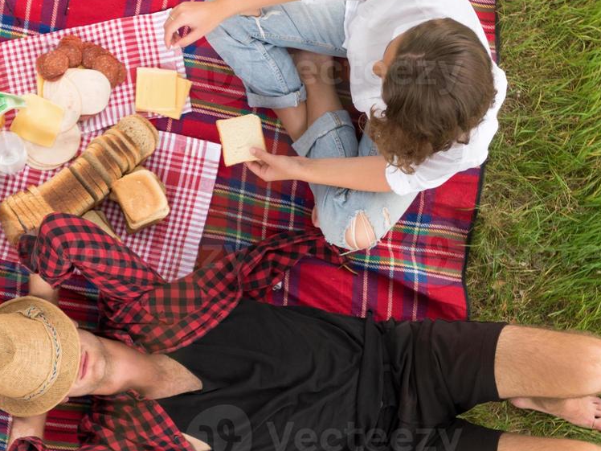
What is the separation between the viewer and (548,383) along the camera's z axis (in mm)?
3433

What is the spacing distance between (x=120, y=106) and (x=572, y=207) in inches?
101

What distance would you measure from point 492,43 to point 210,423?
2628mm

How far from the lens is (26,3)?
13.2 ft

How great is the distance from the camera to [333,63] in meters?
4.06

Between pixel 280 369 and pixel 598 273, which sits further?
pixel 598 273

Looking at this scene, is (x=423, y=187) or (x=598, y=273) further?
(x=598, y=273)

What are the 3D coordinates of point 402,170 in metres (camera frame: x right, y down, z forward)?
(0.43, -0.23, 3.19)

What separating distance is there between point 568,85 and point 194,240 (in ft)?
7.45

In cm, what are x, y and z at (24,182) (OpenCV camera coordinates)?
(-146, -22, 386)

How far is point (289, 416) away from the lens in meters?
3.35

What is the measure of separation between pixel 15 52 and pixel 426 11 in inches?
87.4

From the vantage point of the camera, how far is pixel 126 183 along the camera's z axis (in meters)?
3.72

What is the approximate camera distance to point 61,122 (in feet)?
12.4

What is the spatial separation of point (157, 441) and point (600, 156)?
2.85m

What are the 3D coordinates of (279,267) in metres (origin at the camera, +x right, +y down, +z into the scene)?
(-0.11, 0.22, 3.77)

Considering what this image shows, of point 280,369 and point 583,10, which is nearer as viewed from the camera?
point 280,369

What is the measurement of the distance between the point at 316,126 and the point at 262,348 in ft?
4.05

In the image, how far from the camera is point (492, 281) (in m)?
4.16

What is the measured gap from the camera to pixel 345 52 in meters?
3.80

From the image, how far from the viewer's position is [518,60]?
14.1 feet
